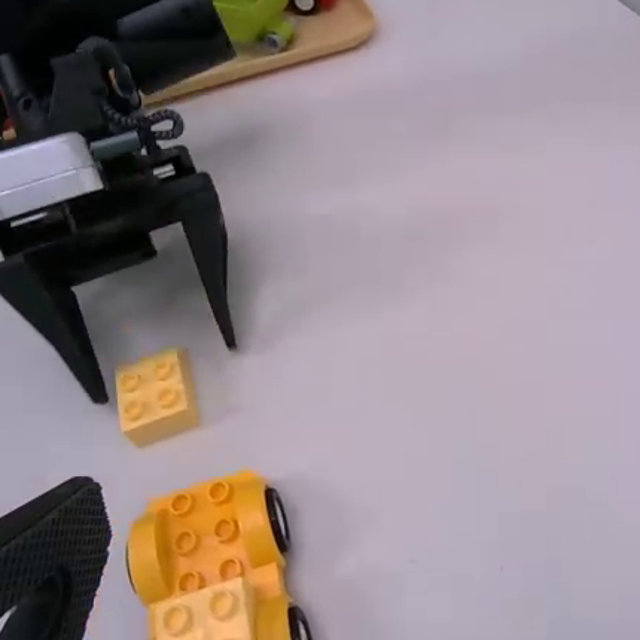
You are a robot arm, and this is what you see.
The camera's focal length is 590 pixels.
Give your best guess for how wide the pale yellow studded block seen at column 152, row 386 is. Roughly is fine. Write numbers in words. -> three centimetres
distance camera the pale yellow studded block seen at column 152, row 386
Roughly is fine. Write numbers in words. -> twenty-eight centimetres
